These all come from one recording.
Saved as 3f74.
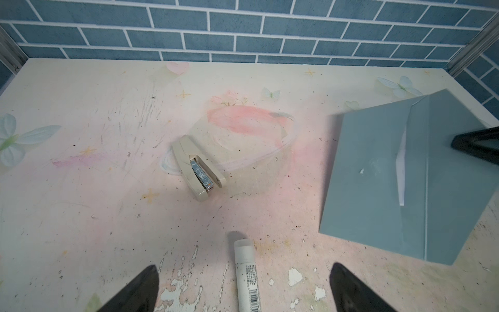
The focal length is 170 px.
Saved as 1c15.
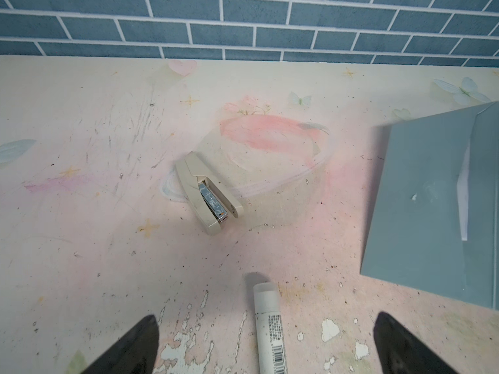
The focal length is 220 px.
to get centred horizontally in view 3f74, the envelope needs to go left.
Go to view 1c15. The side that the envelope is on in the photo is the right.
